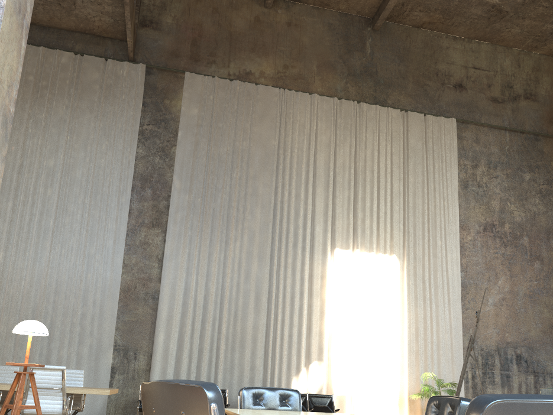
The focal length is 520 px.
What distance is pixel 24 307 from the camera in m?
11.1

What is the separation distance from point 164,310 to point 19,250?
3.44 m

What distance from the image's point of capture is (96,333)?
11.3 meters

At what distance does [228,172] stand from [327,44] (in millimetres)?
5023

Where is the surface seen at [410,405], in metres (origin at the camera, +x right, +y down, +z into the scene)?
(3.31, 4.85, 12.31)

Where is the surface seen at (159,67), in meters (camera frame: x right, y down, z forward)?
(-2.97, -3.52, 13.75)

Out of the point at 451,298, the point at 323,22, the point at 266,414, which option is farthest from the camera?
the point at 323,22

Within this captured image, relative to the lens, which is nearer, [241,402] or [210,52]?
[241,402]

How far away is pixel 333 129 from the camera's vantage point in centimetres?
1426

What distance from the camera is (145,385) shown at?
2.42 m

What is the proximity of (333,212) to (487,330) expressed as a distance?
5204 mm

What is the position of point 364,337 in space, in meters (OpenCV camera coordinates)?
(2.18, 3.22, 12.57)

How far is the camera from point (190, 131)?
13314 millimetres

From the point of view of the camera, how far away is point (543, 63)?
16.9 metres

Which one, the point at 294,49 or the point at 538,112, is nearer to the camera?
the point at 294,49

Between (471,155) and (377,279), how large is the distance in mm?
4910

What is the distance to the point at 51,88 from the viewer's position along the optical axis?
1289cm

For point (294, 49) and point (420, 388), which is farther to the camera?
point (294, 49)

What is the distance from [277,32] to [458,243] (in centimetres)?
761

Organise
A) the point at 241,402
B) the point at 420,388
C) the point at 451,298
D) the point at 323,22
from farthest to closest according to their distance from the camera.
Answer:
the point at 323,22, the point at 451,298, the point at 420,388, the point at 241,402

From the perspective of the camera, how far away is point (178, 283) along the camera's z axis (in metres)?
12.0

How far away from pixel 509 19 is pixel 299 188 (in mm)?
8127

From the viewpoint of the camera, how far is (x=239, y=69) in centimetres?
1439
